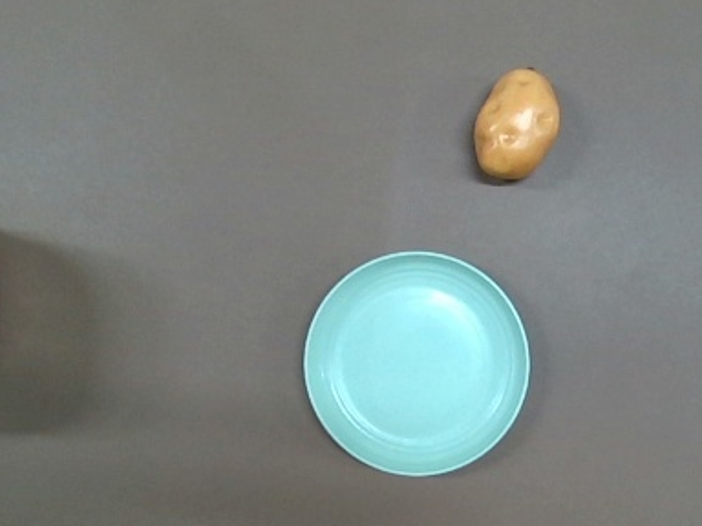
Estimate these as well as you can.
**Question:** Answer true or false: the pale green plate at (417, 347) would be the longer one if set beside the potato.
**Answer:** true

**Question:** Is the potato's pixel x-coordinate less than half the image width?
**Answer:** no

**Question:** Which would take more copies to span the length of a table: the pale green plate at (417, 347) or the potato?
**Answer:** the potato

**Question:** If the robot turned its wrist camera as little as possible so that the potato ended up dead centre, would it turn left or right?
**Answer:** right

